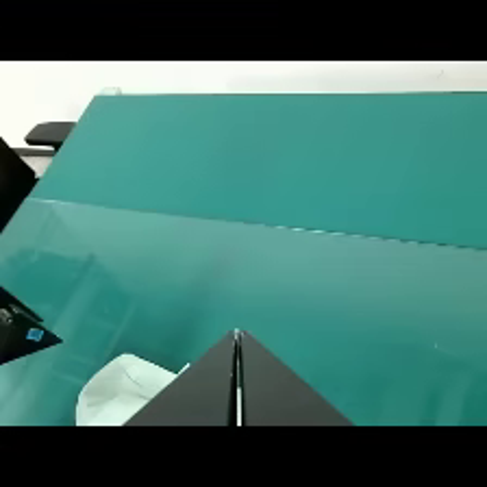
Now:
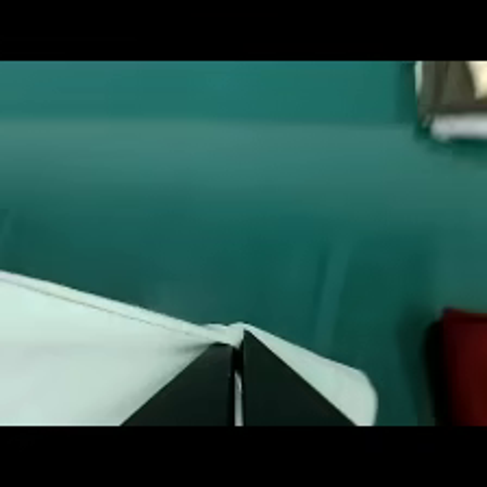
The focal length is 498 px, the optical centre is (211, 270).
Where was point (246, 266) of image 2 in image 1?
[416, 375]
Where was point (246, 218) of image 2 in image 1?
[418, 329]
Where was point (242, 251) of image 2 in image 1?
[412, 360]
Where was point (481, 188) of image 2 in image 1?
out of view
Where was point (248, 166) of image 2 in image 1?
[422, 281]
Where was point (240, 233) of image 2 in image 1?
[410, 343]
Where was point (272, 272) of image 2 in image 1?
[444, 387]
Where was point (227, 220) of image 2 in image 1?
[397, 328]
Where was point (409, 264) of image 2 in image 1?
out of view
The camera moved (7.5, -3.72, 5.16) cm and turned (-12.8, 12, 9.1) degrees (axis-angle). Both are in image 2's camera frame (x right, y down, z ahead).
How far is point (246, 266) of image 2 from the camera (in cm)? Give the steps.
Same point in image 1: (416, 375)
Lens distortion: small
With the camera's turn undone = (416, 375) rotated by (12.8, -12, -9.1) degrees = (304, 236)
Parallax in x = 304 - 246 = 58 px
Pixels from centre = 304 - 211 = 93 px
Depth = (focal length · move right - pixels from centre · move ahead) / parallax = (498 · 7.5 - 93 · 5.16) / 58 = (3735 - 479.88) / 58 = 3255.12 / 58 = 56.1 cm
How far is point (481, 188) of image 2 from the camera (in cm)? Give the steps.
Same point in image 1: out of view, so can't triangulate
Depth ≈ 59.6 cm
